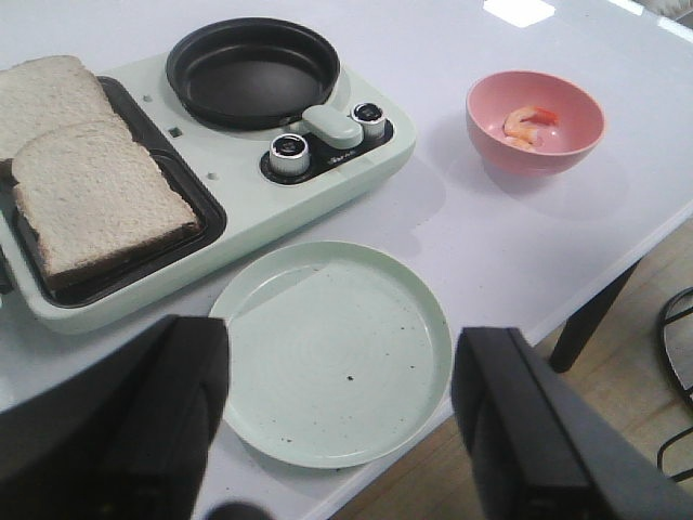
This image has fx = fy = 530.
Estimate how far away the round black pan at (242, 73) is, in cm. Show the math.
Actual size ~ 16.1 cm
Edges: (167, 74), (338, 74)
Size in the image = 338 - 167 = 171 px
Distance = focal length * actual size / size in the image = 530 * 16.1 / 171 = 49.9 cm
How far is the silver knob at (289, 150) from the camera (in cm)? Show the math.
Actual size ~ 3.8 cm
Edges: (289, 133), (289, 176)
Size in the image = 176 - 133 = 43 px
Distance = focal length * actual size / size in the image = 530 * 3.8 / 43 = 46.8 cm
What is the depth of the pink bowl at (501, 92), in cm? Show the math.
Actual size ~ 13.3 cm
Edges: (467, 122), (604, 122)
Size in the image = 604 - 467 = 137 px
Distance = focal length * actual size / size in the image = 530 * 13.3 / 137 = 51.5 cm
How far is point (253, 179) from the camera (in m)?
0.444
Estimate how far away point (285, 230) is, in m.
0.445
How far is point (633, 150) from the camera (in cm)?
57.6
